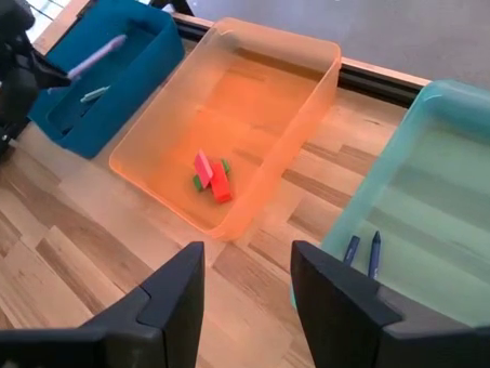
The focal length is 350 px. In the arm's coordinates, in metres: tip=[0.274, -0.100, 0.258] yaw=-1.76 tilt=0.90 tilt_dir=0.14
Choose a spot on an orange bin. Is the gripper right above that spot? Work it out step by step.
Orange bin: pixel (300, 65)
Going straight down, the gripper lands at: (337, 336)
Offset right in the image ≈ 0.004 m
Offset up in the image ≈ 0.325 m
Image right, in the arm's axes = (cos(yaw), sin(yaw)) = (cos(-1.76), sin(-1.76)) = (-0.188, -0.982)
Image up, in the arm's axes = (-sin(yaw), cos(yaw)) = (0.982, -0.188)
Move = offset right · image right + offset up · image up = 0.004 · (-0.188, -0.982) + 0.325 · (0.982, -0.188) = (0.318, -0.065) m
New position = tip + move = (0.274, -0.100) + (0.318, -0.065) = (0.592, -0.165) m
Length of the move = √(0.318² + (-0.065)²) = 0.325 m
Lined up (within 0.02 m)? 0.325 ≥ 0.02, so no
